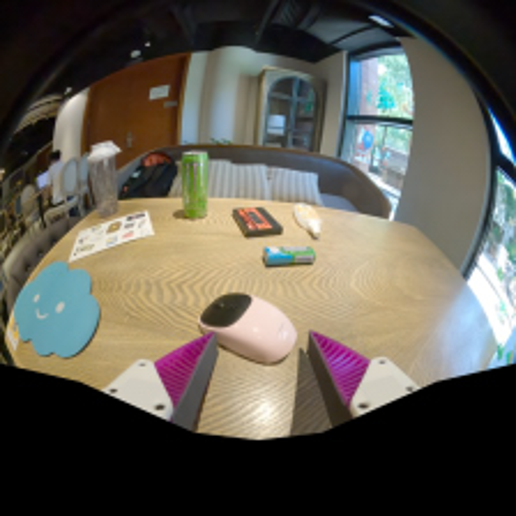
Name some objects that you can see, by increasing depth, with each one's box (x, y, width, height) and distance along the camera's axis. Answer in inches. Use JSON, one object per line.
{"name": "pink computer mouse", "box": [198, 293, 99, 71], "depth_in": 7.3}
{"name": "blue green battery", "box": [263, 246, 53, 21], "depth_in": 12.4}
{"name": "clear plastic bottle", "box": [88, 143, 32, 74], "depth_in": 13.3}
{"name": "green can", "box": [182, 152, 25, 67], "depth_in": 14.7}
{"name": "white sticker sheet", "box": [69, 212, 85, 51], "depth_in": 15.6}
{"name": "black red cassette tape", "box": [233, 207, 50, 30], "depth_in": 16.5}
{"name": "striped cushion", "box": [168, 159, 104, 41], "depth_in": 45.0}
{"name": "black backpack", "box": [120, 152, 57, 48], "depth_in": 45.3}
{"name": "striped cushion", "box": [270, 168, 55, 37], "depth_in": 46.1}
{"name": "gray sofa", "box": [117, 145, 275, 74], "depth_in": 53.0}
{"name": "glass door cabinet", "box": [256, 69, 69, 83], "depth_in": 75.5}

